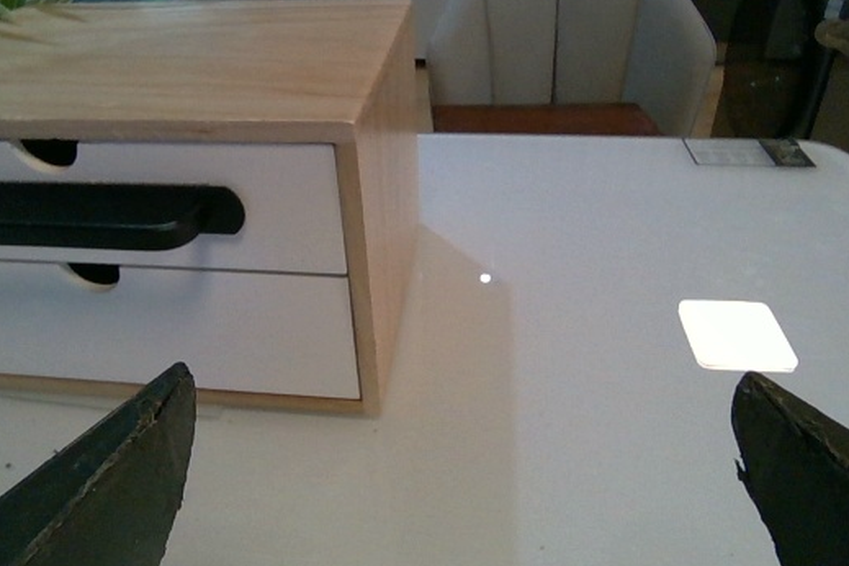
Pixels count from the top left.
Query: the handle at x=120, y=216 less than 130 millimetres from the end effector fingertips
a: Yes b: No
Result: b: No
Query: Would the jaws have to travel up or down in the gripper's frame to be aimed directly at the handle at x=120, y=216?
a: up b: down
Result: b: down
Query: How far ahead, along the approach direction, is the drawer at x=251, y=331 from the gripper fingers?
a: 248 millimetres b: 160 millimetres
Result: a: 248 millimetres
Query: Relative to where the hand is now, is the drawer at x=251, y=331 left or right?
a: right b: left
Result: b: left
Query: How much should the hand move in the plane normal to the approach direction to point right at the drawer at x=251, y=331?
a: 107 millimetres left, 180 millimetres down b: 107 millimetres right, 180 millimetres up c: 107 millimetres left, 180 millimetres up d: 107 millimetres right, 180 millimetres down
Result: a: 107 millimetres left, 180 millimetres down
